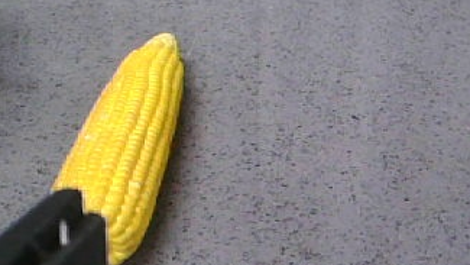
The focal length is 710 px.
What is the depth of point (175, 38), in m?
0.54
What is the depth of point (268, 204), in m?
0.40
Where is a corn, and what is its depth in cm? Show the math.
Position in the image: (127, 142)
Opposite edges: (83, 125), (168, 164)
Apparent span = √((168 − 83)² + (164 − 125)²) = 94 px
Physical span ≈ 5.0 cm
Depth = focal length × physical span ÷ apparent span = 710 × 5.0 ÷ 94 = 37.8 cm
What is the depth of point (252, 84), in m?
0.49
